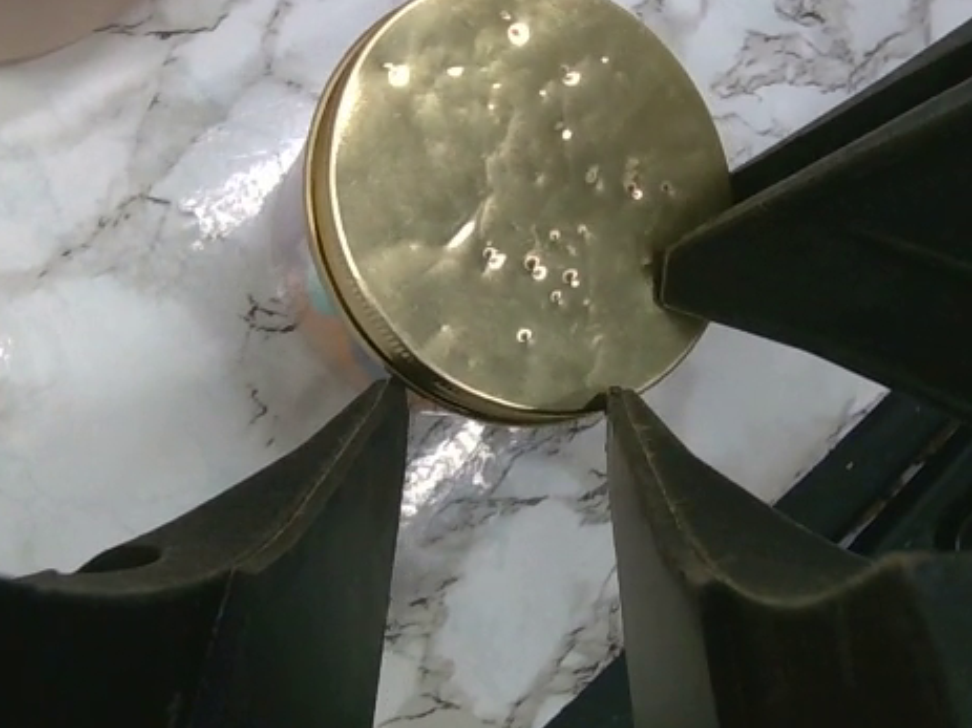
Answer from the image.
How far should I advance the hand so its fingertips are level with the tan tray located at (24, 13)? Answer in a sentence. To be level with the tan tray located at (24, 13), the gripper must still advance 5.4 cm.
Does the gold lid located at (513, 150) lie closer than 10 cm to the tips of the claw? yes
Sideways move to line up with the tan tray located at (24, 13), please. Answer in a sentence. For the fingers to line up with the tan tray located at (24, 13), the hand should shift 8.8 cm left.
